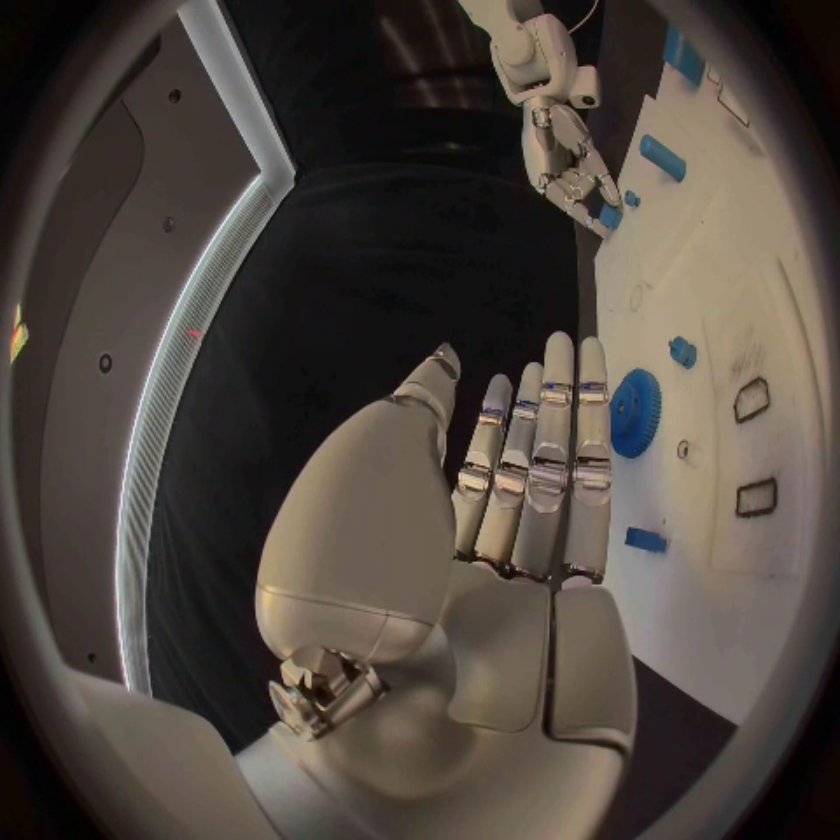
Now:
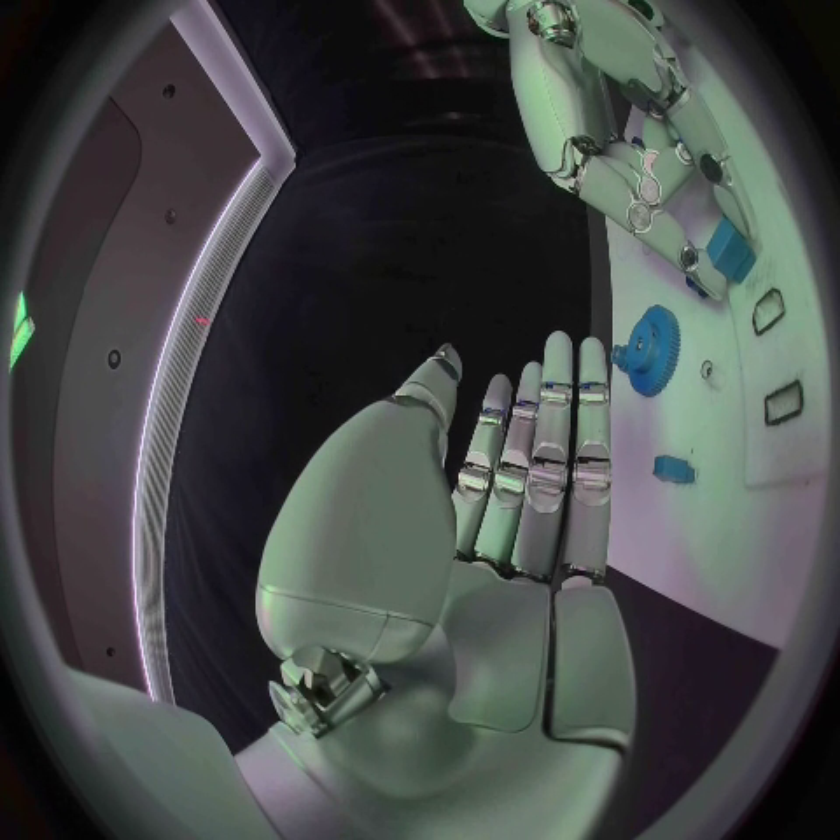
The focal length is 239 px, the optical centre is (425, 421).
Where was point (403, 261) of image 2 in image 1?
[395, 291]
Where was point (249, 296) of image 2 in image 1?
[242, 312]
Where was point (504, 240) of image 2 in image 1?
[496, 275]
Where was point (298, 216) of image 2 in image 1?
[295, 235]
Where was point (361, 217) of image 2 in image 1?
[356, 243]
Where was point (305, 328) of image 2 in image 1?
[296, 350]
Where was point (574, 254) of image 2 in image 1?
[564, 291]
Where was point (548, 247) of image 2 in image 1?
[539, 283]
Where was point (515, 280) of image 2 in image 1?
[505, 316]
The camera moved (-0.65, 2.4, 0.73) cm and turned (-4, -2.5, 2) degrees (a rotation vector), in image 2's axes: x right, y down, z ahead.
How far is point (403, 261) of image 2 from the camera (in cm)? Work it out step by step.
Match in image 1: (395, 291)
Lens distortion: too large to triangulate
Depth by eye ≈ 65.7 cm
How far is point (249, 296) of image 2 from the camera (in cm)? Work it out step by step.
Match in image 1: (242, 312)
Lens distortion: too large to triangulate
Depth by eye ≈ 80.9 cm
